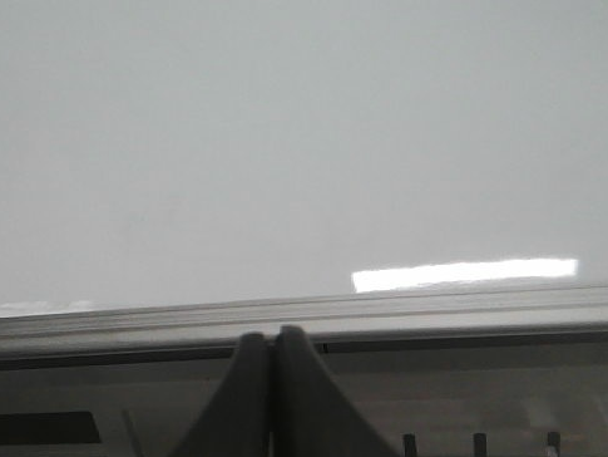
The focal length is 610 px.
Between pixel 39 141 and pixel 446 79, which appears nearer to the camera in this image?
pixel 446 79

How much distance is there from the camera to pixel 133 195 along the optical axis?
31.2 cm

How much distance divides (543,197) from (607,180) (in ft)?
0.09

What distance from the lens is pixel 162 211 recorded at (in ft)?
1.01

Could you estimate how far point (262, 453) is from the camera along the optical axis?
0.07m

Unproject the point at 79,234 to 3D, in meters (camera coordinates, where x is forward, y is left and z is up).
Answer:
(0.315, 0.117, -0.003)

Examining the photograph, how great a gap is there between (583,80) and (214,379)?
0.752 ft

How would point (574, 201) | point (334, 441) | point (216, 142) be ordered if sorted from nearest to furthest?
point (334, 441) < point (574, 201) < point (216, 142)

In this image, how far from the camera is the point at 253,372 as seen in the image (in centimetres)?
9.6

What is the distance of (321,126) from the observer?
297mm

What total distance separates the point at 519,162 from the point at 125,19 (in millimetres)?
213

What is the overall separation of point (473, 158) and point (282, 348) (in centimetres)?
20.3

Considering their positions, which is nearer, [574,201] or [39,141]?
[574,201]

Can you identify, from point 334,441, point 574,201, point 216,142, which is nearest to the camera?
point 334,441

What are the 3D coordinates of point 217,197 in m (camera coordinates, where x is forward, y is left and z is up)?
(0.303, 0.043, 0.015)

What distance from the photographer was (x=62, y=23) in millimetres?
329

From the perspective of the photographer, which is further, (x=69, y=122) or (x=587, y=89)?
(x=69, y=122)

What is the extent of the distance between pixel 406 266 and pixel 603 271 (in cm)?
8.1

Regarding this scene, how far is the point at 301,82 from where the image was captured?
30.1 centimetres

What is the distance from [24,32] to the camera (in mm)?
333

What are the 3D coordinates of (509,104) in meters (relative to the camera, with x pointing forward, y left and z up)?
(0.283, -0.093, 0.056)

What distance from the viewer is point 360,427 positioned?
0.08 meters

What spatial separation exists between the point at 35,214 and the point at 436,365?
0.22 metres
